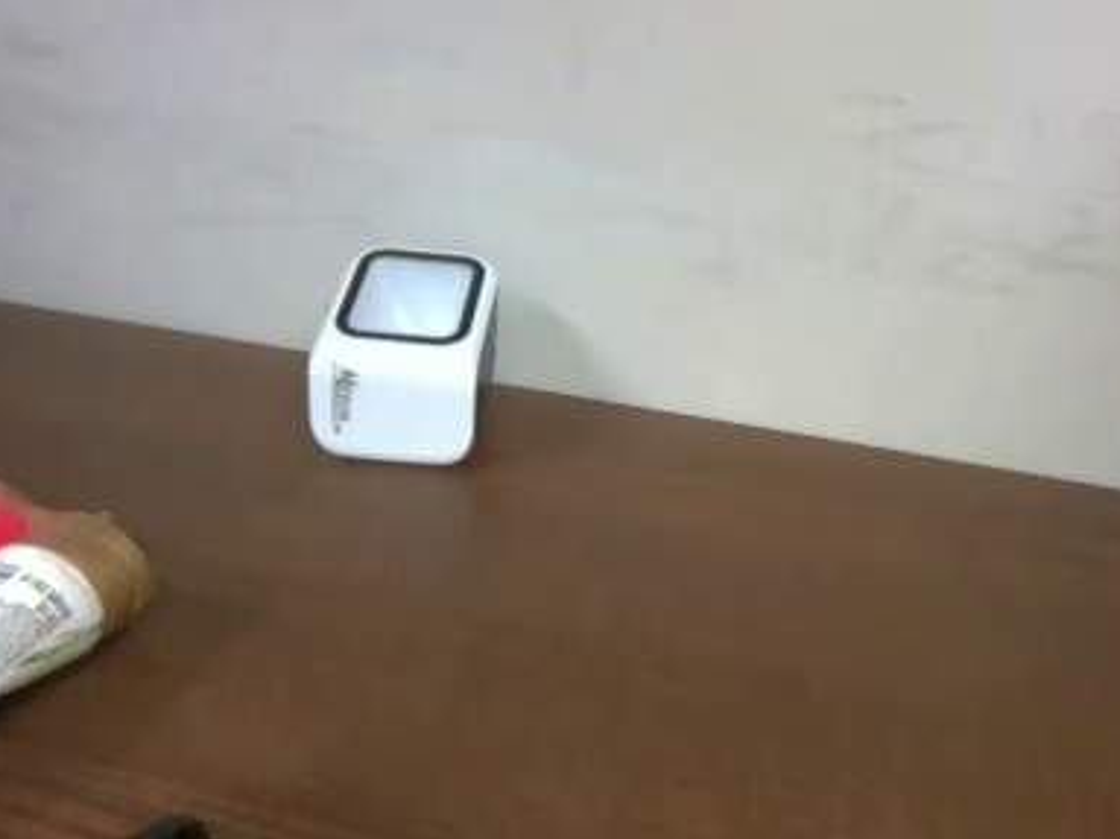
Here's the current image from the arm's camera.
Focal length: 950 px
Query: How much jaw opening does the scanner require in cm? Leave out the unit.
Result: 9.4
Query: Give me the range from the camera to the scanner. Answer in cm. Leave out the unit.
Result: 51.2
